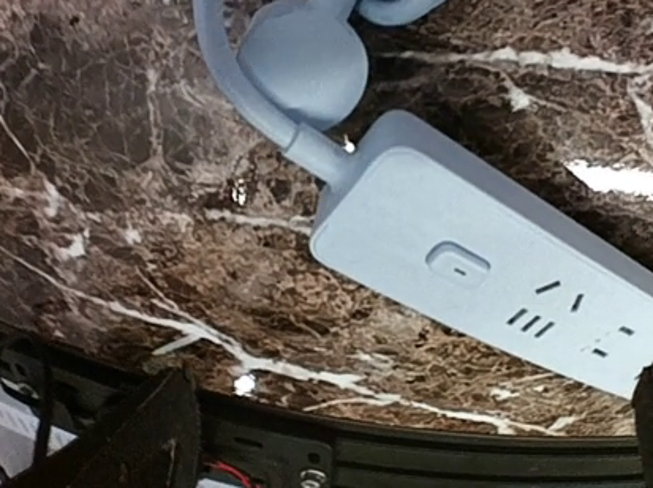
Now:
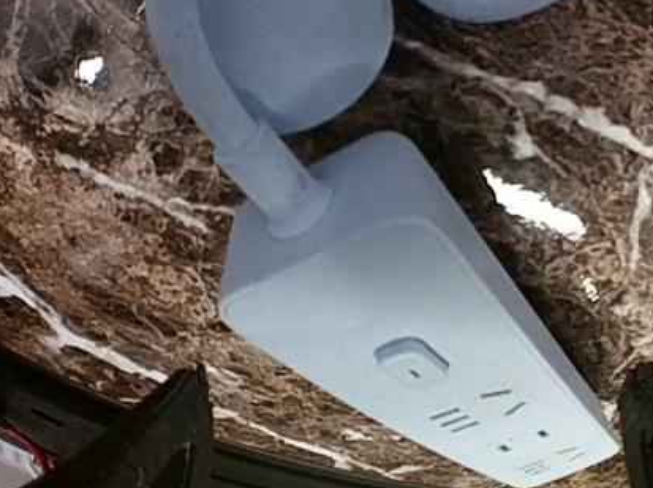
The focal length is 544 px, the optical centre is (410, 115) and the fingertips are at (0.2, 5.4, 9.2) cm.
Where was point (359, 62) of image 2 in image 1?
[350, 71]
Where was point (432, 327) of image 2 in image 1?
[453, 228]
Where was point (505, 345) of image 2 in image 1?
[518, 233]
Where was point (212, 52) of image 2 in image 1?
[261, 92]
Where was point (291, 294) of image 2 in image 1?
[347, 224]
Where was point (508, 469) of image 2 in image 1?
[621, 380]
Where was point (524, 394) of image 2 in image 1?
[574, 284]
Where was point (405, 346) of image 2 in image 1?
[442, 249]
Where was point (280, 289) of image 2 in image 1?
[338, 222]
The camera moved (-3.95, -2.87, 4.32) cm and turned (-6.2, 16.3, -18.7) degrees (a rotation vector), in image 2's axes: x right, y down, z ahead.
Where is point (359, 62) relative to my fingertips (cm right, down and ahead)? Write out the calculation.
Match in image 1: (350, 71)
Lens distortion: small
Without the rotation = (350, 71) rotated by (6.2, -16.3, 18.7) degrees = (214, -39)
Disparity in x = 214 - 359 = -145 px
Pixels from centre = 214 - 410 = -196 px
Depth = (focal length × move right - pixels from centre × move ahead) / disparity = (544 × (-3.95) - (-196) × 4.32) / (-145) = (-2148.8 - (-846.72)) / (-145) = -1302.08 / (-145) = 9.0 cm
Right of the camera = (x - centre x) × depth / focal length = (359 - 410) × 9.0 / 544 = -0.8 cm
Down from the camera = (y - centre y) × depth / focal length = (62 - 115) × 9.0 / 544 = -0.9 cm
Offset = (right, down, depth) - fingertips = (-0.8, -0.9, 9.0) - (0.2, 5.4, 9.2) = (-1.0, -6.3, -0.2) cm
Is that point where the fingertips would close? no
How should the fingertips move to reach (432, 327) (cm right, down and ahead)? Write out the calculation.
Match in image 1: (453, 228)
Lens distortion: small
Without the rotation = (453, 228) rotated by (6.2, -16.3, 18.7) degrees = (270, 153)
Disparity in y = 153 - 327 = -174 px
Pixels from centre = 153 - 115 = 38 px
Depth = (focal length × move down - pixels from centre × move ahead) / disparity = (544 × (-2.87) - 38 × 4.32) / (-174) = (-1561.28 - 164.16) / (-174) = -1725.44 / (-174) = 9.9 cm
Right of the camera ≈ 0.4 cm
Down from the camera ≈ 4.1 cm
Offset = (right, down, depth) - fingertips = (0.4, 4.1, 9.9) - (0.2, 5.4, 9.2) = (0.2, -1.3, 0.7) cm
Is that point where the fingertips would close? maybe
